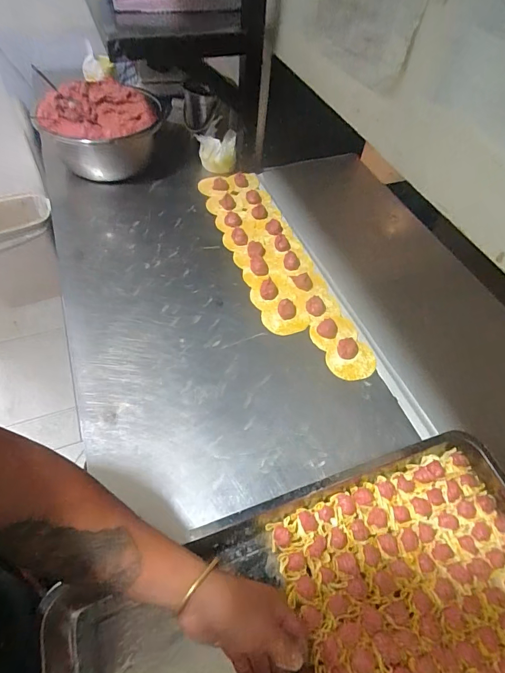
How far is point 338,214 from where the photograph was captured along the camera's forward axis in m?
1.14

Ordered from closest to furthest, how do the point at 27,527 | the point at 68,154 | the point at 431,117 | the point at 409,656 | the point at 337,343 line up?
1. the point at 27,527
2. the point at 409,656
3. the point at 431,117
4. the point at 337,343
5. the point at 68,154

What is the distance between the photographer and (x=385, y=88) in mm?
543

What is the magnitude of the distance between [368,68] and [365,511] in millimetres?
618

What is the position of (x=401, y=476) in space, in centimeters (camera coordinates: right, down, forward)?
(20.3, 19.0, 51.6)

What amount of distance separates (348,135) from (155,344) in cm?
74.3

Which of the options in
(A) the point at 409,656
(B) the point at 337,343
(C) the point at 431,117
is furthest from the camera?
(B) the point at 337,343

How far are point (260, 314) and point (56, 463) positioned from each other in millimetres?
428

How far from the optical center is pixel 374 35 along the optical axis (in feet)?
1.78

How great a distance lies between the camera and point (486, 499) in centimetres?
50.9

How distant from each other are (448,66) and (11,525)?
693 millimetres

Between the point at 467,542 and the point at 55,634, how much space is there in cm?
48.7

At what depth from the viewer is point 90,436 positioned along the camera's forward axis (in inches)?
21.45

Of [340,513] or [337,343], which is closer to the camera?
[340,513]

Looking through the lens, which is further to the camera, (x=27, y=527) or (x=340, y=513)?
(x=340, y=513)

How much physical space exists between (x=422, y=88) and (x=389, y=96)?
0.157 feet

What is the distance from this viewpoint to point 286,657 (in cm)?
38.0

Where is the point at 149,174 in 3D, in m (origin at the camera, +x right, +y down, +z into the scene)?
(-0.242, -0.383, 0.883)

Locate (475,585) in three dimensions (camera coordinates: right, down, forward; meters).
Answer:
(0.263, 0.293, 0.450)

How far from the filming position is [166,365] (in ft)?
2.03

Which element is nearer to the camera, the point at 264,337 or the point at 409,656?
the point at 409,656

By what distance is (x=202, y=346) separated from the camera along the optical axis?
25.53 inches

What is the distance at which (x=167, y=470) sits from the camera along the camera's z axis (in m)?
0.53
